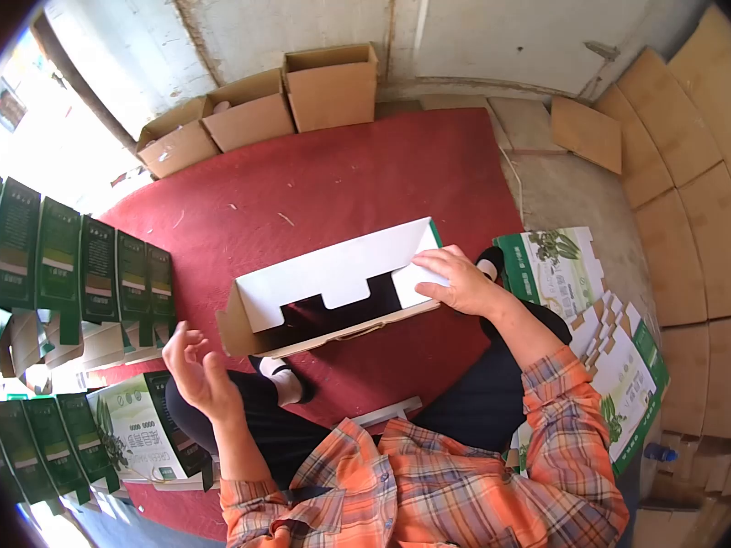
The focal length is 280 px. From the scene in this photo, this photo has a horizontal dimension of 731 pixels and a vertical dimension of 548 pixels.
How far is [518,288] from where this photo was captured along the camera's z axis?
0.76 meters

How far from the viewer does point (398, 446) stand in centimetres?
36.1

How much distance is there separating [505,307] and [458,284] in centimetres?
7.1

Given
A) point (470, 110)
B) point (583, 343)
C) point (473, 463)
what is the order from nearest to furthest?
point (473, 463) < point (583, 343) < point (470, 110)

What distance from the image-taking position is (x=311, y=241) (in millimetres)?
831

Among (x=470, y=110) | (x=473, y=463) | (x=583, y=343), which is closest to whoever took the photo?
(x=473, y=463)

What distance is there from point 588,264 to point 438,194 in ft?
2.05

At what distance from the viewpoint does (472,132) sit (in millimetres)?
832

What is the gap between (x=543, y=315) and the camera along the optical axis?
416 mm

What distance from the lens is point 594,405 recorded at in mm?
230

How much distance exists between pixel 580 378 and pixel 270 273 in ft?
1.59

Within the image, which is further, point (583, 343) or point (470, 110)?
point (470, 110)

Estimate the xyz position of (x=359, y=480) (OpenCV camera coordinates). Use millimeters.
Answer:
(-11, 266, 289)

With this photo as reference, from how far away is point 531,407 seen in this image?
1.017 feet

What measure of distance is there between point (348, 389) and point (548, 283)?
704mm

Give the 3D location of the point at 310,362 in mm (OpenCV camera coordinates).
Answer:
(-157, 247, 751)

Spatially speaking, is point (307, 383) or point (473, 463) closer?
point (473, 463)

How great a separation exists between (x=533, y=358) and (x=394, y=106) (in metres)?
0.99

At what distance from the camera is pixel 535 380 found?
301 millimetres

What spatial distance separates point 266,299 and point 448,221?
24.28 inches

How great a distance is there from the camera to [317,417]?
0.71 metres

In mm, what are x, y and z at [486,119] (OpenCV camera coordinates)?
(427, -557, 822)

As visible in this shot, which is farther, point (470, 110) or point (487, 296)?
point (470, 110)
